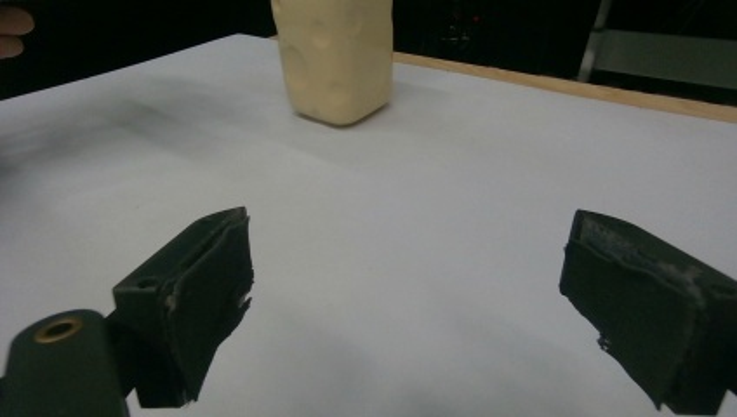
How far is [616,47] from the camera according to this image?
1383 mm

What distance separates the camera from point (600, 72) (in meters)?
1.455

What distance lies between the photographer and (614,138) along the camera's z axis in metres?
0.310

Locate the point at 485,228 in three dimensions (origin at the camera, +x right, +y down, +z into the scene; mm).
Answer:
(73, 12, 232)

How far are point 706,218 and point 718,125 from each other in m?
0.145

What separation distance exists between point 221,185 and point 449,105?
0.745ft

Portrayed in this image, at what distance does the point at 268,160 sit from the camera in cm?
30.6

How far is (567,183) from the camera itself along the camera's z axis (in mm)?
264

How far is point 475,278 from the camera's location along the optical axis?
202 mm

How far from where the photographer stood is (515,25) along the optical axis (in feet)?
5.151

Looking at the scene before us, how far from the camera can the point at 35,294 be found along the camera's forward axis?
0.679 ft

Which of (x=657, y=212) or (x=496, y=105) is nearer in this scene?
(x=657, y=212)

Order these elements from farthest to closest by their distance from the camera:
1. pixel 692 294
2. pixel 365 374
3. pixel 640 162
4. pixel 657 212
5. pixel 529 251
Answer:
pixel 640 162
pixel 657 212
pixel 529 251
pixel 365 374
pixel 692 294

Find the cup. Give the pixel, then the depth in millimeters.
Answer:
(336, 56), 299 millimeters

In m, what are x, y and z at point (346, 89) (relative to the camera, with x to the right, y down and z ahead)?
(-0.017, -0.101, 0.318)

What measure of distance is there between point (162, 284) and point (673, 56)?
5.718 feet

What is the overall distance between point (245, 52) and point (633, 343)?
1.893 ft

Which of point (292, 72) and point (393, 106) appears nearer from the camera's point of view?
point (292, 72)
